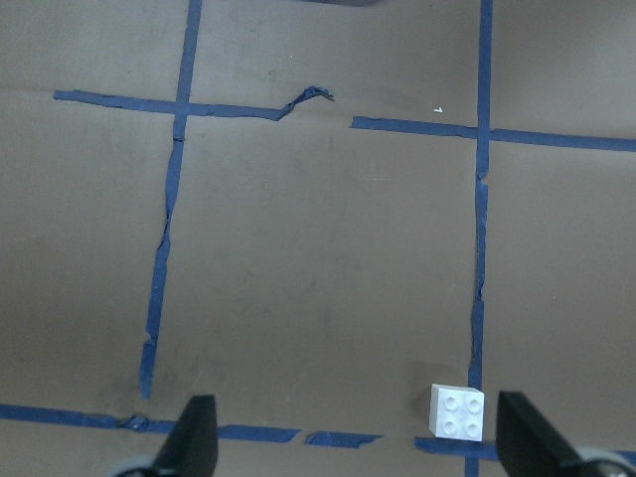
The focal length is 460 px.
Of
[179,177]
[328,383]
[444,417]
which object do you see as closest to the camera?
[444,417]

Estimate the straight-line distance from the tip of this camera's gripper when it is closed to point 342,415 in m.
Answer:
0.185

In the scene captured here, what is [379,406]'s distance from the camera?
1.093 feet

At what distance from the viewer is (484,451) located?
12.96 inches

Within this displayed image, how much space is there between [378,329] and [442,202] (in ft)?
0.358

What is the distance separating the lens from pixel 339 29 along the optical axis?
0.377 metres

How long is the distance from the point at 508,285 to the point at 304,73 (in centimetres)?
22.9

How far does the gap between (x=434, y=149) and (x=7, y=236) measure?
0.334m

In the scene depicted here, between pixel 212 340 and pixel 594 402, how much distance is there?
283 millimetres

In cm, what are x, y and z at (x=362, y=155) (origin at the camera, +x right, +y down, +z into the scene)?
(3.3, -6.5, 36.1)

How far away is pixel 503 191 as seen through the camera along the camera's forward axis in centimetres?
35.8

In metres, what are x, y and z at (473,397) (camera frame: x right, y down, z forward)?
(0.104, 0.108, 0.314)

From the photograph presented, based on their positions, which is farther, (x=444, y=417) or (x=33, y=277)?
(x=33, y=277)

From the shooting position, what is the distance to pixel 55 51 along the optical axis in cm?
37.1

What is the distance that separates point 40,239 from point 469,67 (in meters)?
0.361

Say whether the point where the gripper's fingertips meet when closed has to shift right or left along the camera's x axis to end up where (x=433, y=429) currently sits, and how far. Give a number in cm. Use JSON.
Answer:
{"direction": "right", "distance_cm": 6.6}

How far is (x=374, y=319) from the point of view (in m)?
0.342

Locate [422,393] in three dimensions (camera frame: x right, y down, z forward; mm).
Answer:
(74, 112, 335)

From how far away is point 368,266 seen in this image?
34.8 centimetres

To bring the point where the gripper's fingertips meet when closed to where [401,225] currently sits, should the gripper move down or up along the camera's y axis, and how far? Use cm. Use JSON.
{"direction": "up", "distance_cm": 6.8}

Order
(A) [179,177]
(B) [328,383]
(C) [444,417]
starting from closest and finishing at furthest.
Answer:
(C) [444,417] < (B) [328,383] < (A) [179,177]

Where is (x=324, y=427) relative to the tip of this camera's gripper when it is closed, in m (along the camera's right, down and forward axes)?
(-0.009, 0.078, 0.170)

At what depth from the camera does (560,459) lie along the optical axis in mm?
109

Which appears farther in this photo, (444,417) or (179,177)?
(179,177)

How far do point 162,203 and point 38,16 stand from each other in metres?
0.192

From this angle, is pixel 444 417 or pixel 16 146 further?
pixel 16 146

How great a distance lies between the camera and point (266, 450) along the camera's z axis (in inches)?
12.89
